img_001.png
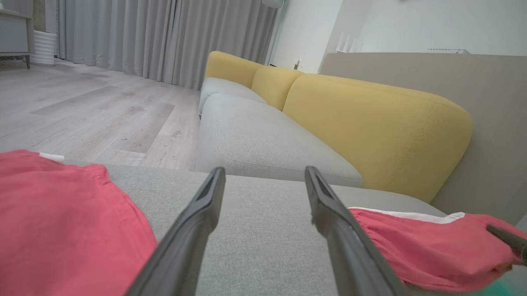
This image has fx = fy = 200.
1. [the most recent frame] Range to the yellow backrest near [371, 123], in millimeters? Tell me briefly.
About 794 millimeters.
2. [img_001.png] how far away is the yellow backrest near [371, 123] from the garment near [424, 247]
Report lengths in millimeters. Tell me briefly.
Close to 649 millimeters.
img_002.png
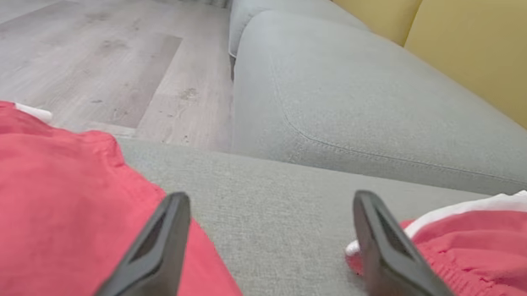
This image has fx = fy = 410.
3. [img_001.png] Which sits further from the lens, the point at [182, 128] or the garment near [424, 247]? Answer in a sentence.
It's the point at [182, 128].
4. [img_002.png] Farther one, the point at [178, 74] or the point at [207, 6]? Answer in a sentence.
My answer is the point at [207, 6].
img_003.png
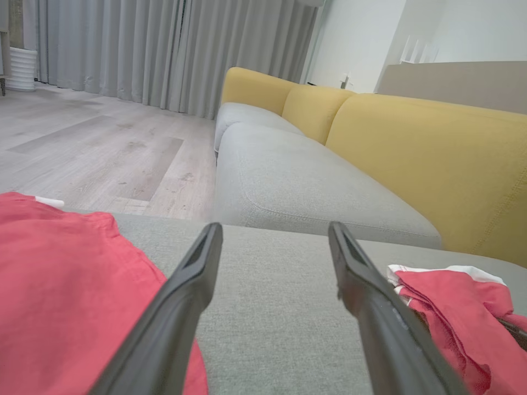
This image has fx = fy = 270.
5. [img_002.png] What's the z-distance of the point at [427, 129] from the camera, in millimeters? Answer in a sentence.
It's about 625 millimeters away.
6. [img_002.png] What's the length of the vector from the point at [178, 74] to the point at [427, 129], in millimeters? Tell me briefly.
Roughly 1241 millimeters.
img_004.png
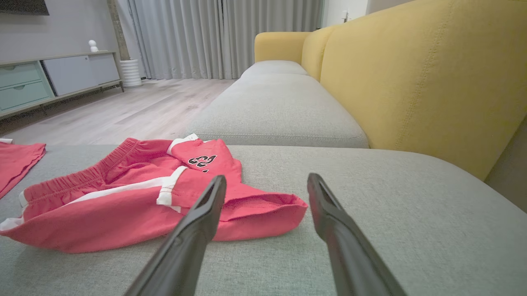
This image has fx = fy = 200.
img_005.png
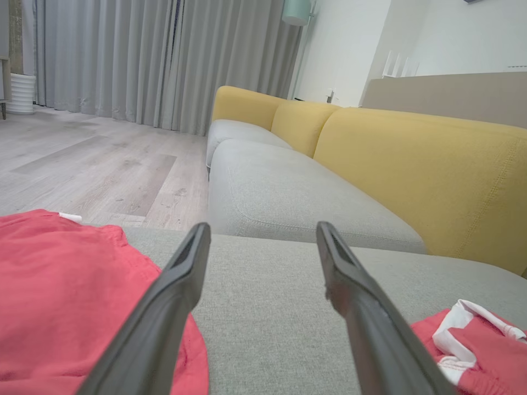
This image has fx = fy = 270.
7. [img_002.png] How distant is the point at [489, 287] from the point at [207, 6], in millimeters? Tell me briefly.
Around 3286 millimeters.
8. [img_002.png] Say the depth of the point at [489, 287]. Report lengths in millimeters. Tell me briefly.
188 millimeters.
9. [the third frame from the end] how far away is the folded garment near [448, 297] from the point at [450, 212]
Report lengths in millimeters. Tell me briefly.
Roughly 577 millimeters in a straight line.
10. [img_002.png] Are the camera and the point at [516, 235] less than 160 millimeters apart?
No.
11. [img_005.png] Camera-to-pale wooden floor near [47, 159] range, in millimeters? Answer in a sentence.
I'd estimate 1540 millimeters.
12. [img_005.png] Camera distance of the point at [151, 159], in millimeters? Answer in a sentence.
It's roughly 1983 millimeters from the lens.
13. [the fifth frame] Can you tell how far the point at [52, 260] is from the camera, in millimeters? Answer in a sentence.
That's 209 millimeters.
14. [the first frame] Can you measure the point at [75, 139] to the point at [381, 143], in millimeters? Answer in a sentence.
It's about 1421 millimeters.
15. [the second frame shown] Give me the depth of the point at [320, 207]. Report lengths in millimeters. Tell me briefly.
About 309 millimeters.
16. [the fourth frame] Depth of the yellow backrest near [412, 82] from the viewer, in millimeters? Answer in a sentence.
It's roughly 450 millimeters from the lens.
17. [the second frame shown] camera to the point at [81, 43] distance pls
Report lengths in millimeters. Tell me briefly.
Around 1757 millimeters.
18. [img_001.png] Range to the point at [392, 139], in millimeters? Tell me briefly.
Close to 696 millimeters.
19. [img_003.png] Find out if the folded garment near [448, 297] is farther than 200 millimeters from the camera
Yes.
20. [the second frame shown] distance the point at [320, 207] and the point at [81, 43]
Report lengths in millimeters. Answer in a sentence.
My estimate is 1723 millimeters.
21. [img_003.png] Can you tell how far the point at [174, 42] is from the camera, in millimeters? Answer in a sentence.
The point at [174, 42] sits about 3084 millimeters away.
